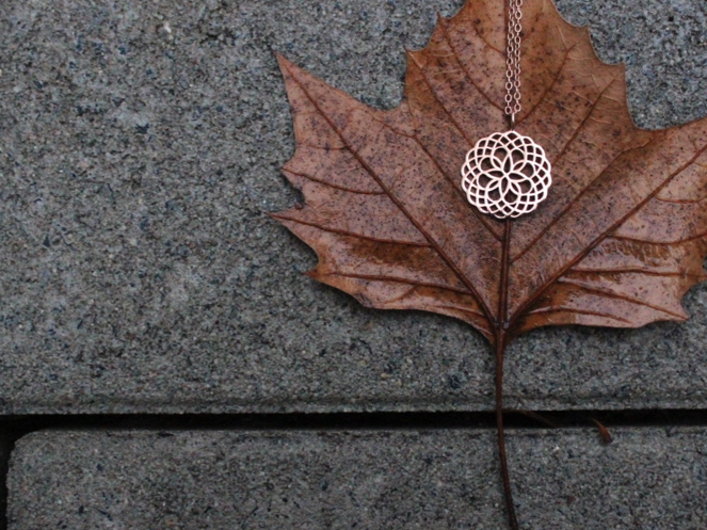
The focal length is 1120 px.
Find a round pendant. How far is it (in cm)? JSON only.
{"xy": [505, 175], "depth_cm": 27.9}
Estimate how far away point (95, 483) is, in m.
0.29
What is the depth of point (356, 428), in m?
0.29
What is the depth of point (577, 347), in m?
0.29
